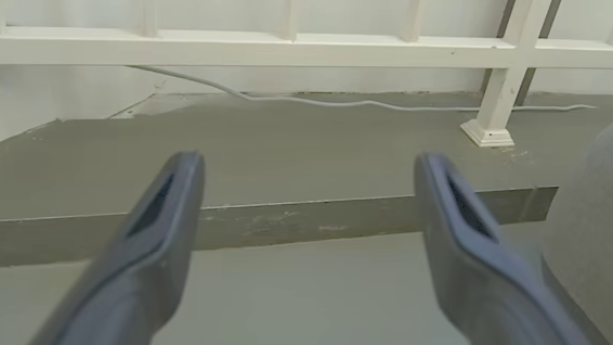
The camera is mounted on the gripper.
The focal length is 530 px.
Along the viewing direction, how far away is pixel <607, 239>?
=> 0.553 m
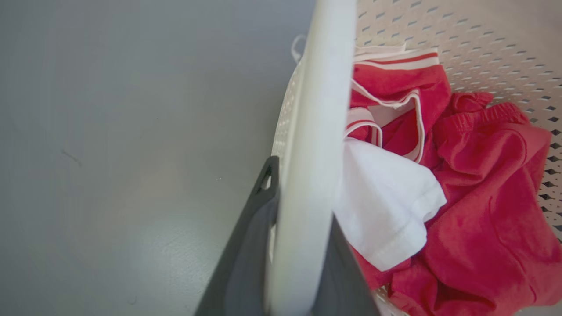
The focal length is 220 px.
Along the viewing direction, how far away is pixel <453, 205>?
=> 0.151 m
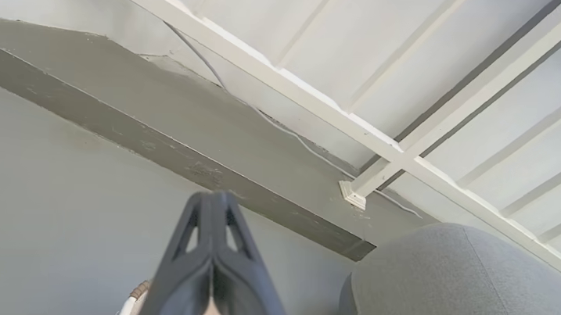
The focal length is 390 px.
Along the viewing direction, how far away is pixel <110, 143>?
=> 0.698 m
